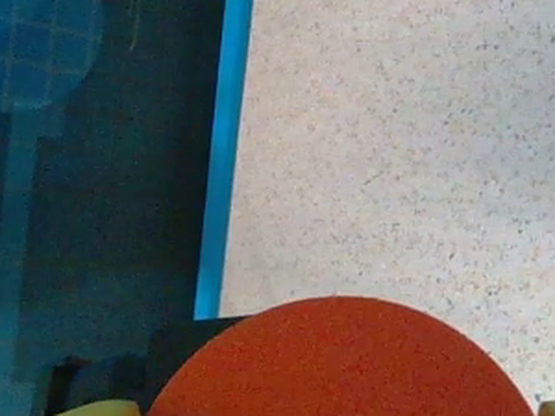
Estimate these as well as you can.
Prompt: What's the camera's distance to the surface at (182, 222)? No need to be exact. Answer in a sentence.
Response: The camera is separated from the surface at (182, 222) by 30 inches.

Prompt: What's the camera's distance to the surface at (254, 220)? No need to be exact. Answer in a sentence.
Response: The camera is separated from the surface at (254, 220) by 26 inches.

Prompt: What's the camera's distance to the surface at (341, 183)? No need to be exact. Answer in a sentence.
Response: The camera is separated from the surface at (341, 183) by 21 inches.

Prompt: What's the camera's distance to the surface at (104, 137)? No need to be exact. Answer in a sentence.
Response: The camera is separated from the surface at (104, 137) by 28 inches.

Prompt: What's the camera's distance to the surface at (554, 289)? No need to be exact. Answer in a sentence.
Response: The camera is separated from the surface at (554, 289) by 14 inches.

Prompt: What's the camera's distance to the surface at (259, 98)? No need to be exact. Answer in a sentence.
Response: The camera is separated from the surface at (259, 98) by 26 inches.

